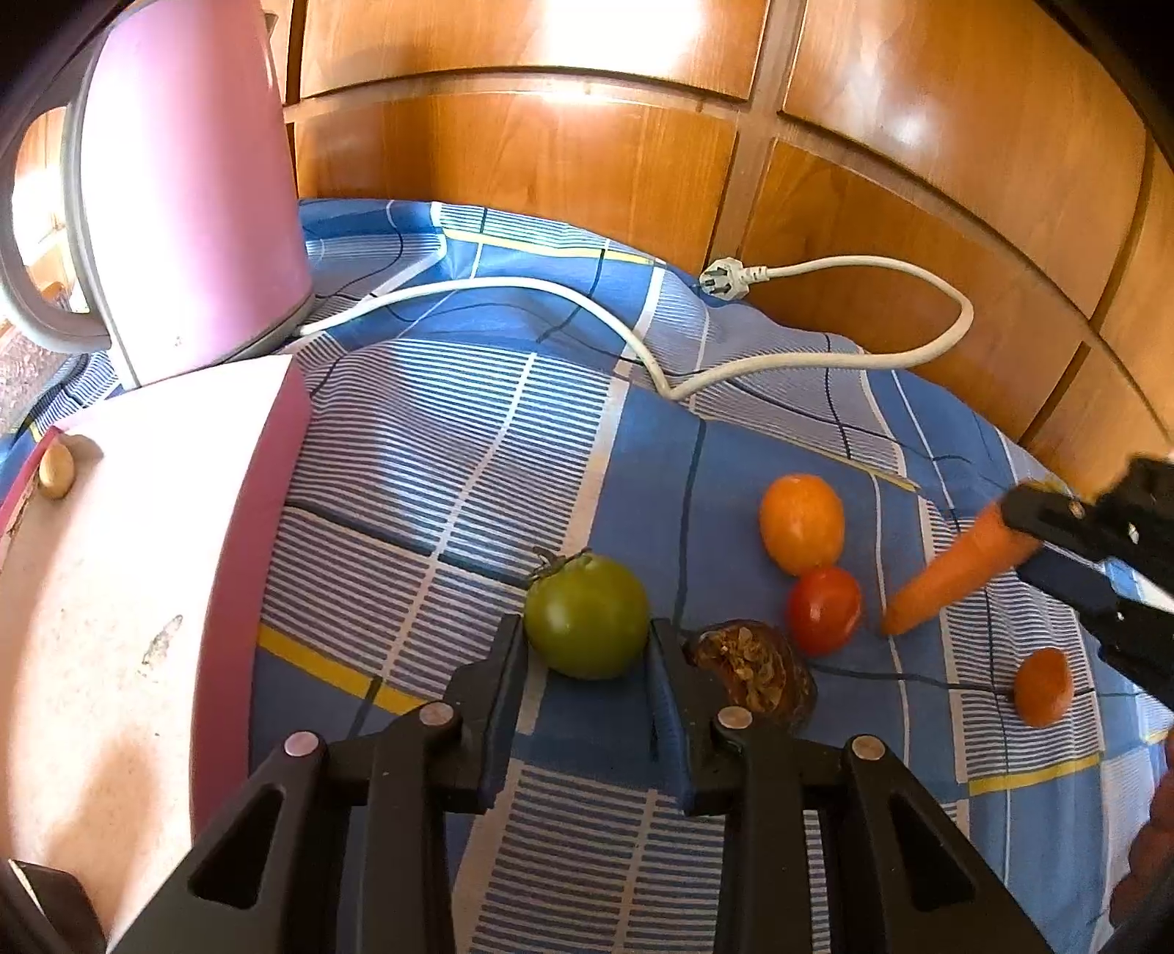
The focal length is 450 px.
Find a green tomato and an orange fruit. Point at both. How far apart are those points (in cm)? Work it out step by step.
Green tomato: pixel (585, 617), depth ≈ 10.2 cm
Orange fruit: pixel (800, 511), depth ≈ 14.5 cm
Offset in the image plane ≈ 7.9 cm
Depth offset = 14.5 - 10.2 = 4.3 cm
Total distance = sqrt(offset in the image plane^2 + depth offset^2) = sqrt(7.9^2 + 4.3^2) = 9.0 cm
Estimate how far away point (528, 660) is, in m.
0.12
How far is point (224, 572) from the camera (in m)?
0.09
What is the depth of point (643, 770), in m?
0.10
